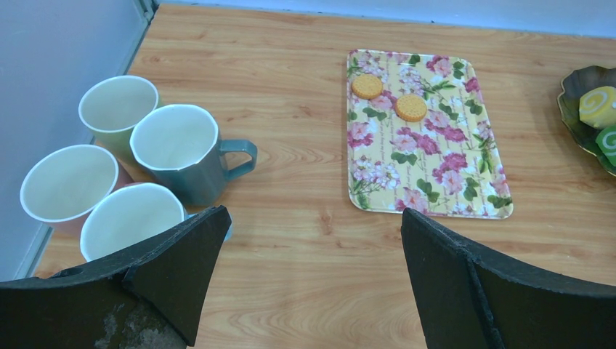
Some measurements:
measured distance point (100,151) to the floral tray at (436,167): 0.401 metres.
viewer distance to point (184,118): 0.333 metres.
distance from camera to the floral tray at (436,167): 0.434 metres.
point (461,80) z-depth: 0.524 metres.
deeper of point (48,43) and point (100,151): Point (48,43).
farther object (point (73,317) | point (132,230)): Point (132,230).
distance from camera to point (410,334): 0.333 metres.
distance between point (184,118) and point (410,334): 0.335 metres.
